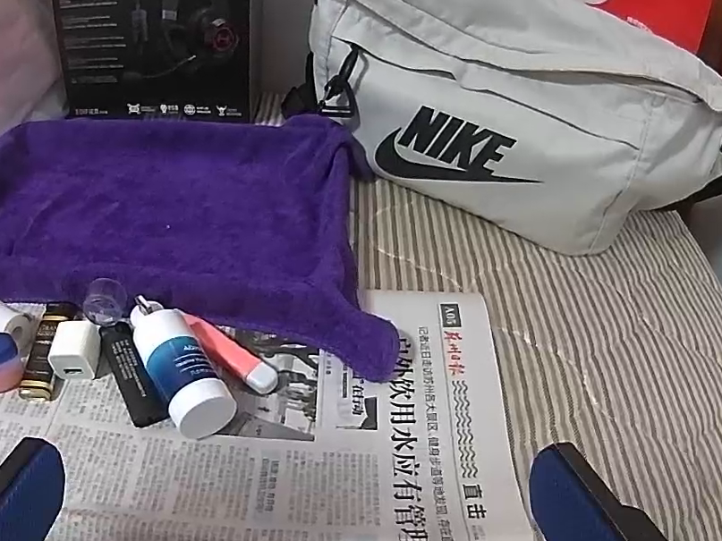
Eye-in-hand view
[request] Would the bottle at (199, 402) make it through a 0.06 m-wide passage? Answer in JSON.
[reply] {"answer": true}
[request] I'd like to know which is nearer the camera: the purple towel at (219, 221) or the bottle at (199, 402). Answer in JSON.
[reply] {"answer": "bottle"}
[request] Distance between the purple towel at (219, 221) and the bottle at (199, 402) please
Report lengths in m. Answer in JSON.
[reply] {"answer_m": 0.193}
